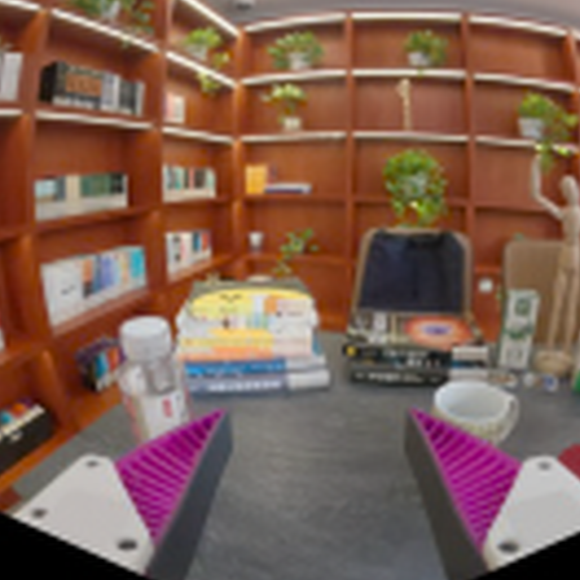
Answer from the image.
Operator: Please identify which of point (542,186) and point (573,450) is nearest the camera.
Robot: point (573,450)
Operator: What distance is there between point (257,72) and point (177,85), in feet? Just the number.
Robot: 2.3
Operator: Report the point-to-point distance between point (511,300) and point (542,186). Report lengths in feet. Just the number.
Robot: 7.0
Operator: Compare the depth of point (257,72) and point (511,300); which is closer to the camera?
Robot: point (511,300)
Operator: Guess how far point (450,419) is from the lens. Report lengths in feet. Just the number.
Robot: 1.0
Operator: So how far away from us is point (177,85) in this picture, in feet? Just the number.
Robot: 7.2
